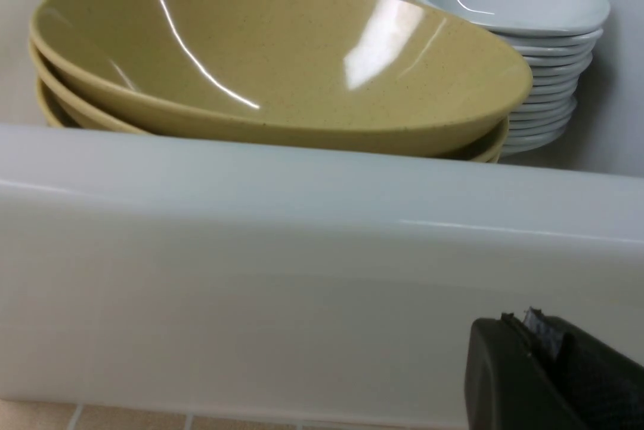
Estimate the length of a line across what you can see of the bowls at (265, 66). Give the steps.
Actual size ≈ 19.8 cm
Endpoints: (29, 47), (531, 88)
Size in pixels = √((531 − 29)² + (88 − 47)²) = 504 px
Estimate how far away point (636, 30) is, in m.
0.353
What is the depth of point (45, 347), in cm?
18.9
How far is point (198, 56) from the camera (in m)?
0.321
